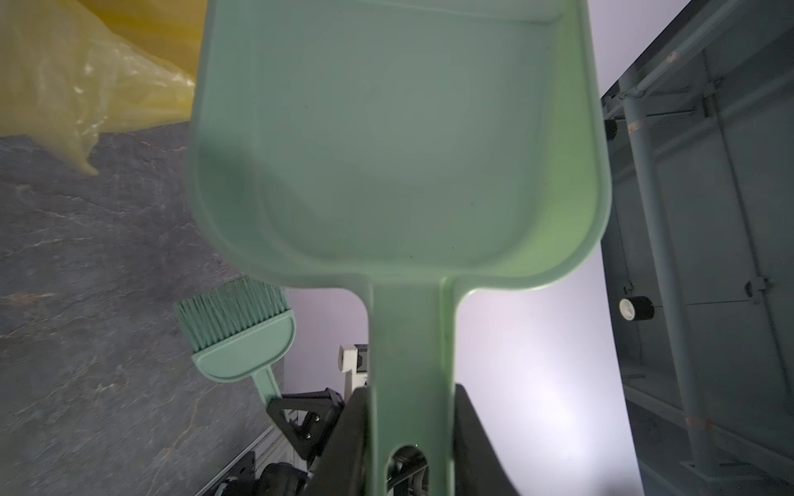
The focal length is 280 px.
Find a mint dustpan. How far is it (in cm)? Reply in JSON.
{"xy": [395, 141], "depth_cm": 11.7}
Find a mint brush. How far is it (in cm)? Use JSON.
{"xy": [240, 339], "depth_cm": 35.4}
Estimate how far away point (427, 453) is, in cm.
7.6
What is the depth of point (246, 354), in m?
0.36
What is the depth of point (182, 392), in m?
0.44
